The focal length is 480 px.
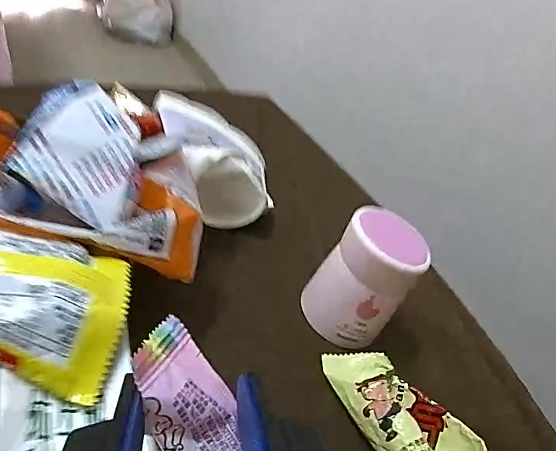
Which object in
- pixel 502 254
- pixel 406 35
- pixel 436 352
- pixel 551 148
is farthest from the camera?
pixel 406 35

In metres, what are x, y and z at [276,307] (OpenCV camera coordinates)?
(0.000, 0.046, 0.268)

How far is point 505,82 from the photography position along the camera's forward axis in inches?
26.70

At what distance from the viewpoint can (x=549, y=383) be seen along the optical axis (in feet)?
2.093

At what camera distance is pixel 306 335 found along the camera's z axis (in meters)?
0.260

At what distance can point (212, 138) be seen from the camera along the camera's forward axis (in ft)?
1.038

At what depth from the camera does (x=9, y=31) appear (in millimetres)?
1509

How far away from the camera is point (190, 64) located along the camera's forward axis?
5.393 ft

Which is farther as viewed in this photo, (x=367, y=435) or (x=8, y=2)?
(x=8, y=2)

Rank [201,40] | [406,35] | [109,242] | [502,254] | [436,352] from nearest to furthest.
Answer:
[109,242], [436,352], [502,254], [406,35], [201,40]

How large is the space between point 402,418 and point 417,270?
7.4cm

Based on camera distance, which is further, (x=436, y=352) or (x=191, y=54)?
(x=191, y=54)

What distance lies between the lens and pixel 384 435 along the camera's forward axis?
0.684 ft

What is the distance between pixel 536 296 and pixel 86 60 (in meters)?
1.474

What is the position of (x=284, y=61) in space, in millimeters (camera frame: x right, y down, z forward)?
(29, -423, 1183)

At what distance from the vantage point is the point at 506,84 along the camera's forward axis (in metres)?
0.679

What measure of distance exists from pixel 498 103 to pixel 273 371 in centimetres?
65.1

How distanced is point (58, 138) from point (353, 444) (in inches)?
7.77

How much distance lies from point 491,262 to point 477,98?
268mm

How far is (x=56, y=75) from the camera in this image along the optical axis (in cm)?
133.2

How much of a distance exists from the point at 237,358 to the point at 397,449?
91mm

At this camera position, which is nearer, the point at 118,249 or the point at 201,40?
the point at 118,249

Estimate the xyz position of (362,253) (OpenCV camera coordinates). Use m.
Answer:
(0.043, 0.014, 0.239)
